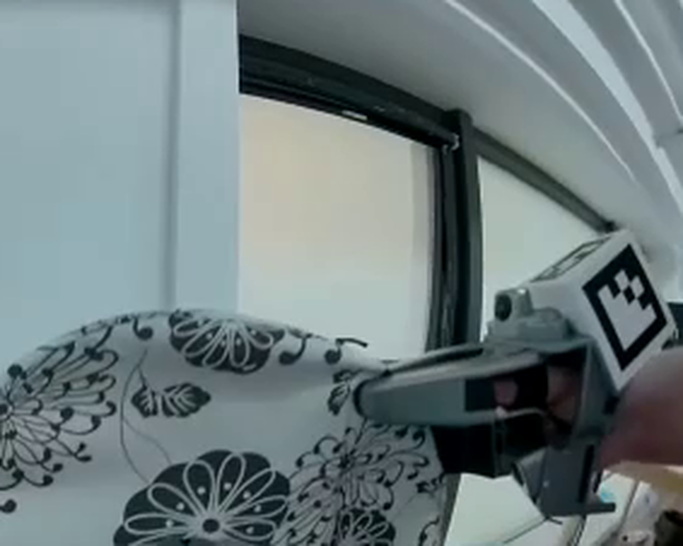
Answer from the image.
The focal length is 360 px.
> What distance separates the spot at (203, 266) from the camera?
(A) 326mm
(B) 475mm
(B)
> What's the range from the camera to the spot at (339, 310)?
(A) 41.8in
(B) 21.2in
(A)
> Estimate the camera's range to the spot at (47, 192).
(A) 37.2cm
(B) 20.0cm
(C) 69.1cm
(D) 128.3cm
(A)
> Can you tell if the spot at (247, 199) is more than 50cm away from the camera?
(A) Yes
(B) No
(A)
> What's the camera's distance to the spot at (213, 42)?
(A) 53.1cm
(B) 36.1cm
(A)
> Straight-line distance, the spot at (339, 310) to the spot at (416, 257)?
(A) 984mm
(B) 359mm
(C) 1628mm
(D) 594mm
(B)
